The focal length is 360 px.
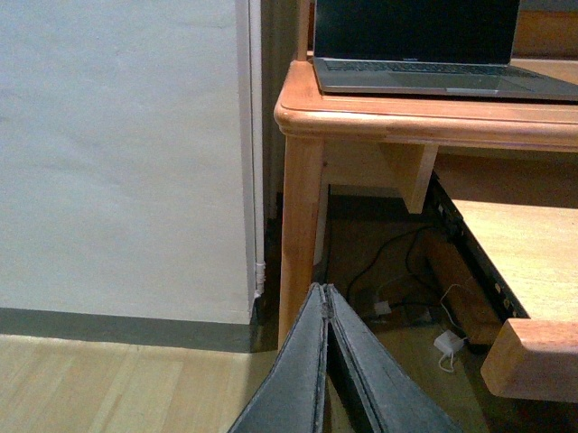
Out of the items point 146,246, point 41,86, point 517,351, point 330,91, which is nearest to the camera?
point 517,351

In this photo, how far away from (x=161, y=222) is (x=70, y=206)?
18.8 centimetres

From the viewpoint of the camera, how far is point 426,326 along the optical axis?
106.1 centimetres

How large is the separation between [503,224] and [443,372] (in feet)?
2.508

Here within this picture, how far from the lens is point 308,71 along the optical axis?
19.37 inches

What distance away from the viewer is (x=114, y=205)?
741mm

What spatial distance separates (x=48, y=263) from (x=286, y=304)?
0.673 meters

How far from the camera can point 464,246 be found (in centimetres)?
29.7

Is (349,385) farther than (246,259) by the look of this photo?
No

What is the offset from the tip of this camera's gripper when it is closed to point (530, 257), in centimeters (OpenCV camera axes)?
(17.4, 0.6, 16.9)

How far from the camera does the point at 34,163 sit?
0.694 m

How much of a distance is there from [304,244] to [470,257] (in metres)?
0.175

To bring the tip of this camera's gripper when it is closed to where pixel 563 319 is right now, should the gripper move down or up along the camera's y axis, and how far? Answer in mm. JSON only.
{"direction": "down", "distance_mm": 37}

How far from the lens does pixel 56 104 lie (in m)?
0.631

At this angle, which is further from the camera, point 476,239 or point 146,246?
point 146,246

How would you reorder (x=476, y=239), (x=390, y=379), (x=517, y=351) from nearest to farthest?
1. (x=390, y=379)
2. (x=517, y=351)
3. (x=476, y=239)

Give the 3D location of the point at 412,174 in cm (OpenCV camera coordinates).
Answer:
(12.5, -4.7, 36.3)

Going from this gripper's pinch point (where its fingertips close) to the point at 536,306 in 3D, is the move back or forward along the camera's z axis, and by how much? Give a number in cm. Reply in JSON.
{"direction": "forward", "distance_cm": 12.1}

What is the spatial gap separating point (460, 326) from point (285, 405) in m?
1.139

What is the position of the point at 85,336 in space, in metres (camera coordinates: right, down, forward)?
(-0.554, 0.315, 0.974)

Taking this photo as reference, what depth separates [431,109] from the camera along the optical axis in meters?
0.334

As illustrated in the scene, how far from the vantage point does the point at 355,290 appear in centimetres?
118.0

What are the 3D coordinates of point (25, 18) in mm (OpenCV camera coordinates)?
(-412, -319, 562)

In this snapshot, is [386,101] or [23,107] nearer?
[386,101]

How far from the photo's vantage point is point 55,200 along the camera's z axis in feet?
2.422

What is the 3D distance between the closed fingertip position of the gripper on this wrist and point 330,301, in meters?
0.013

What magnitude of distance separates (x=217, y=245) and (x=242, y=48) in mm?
403
